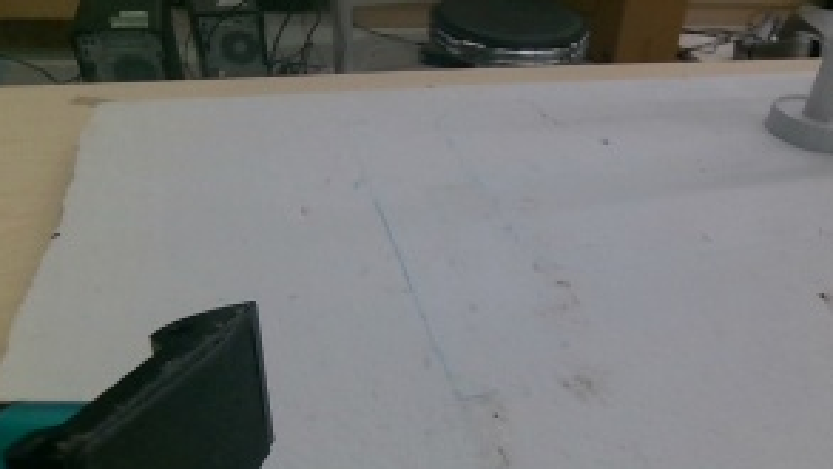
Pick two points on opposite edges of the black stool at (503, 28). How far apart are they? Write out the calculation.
Actual size ≈ 30.0 cm
Edges: (430, 28), (587, 28)
Apparent size = 587 − 430 = 157 px
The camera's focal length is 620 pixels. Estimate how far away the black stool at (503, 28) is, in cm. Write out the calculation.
Depth = focal length × actual size ÷ apparent size = 620 × 30.0 ÷ 157 = 118.5 cm
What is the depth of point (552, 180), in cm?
32.2
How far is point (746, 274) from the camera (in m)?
0.272
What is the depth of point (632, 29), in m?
2.183
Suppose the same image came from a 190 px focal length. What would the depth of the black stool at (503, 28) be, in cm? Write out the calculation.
Depth = focal length × actual size ÷ apparent size = 190 × 30.0 ÷ 157 = 36.3 cm
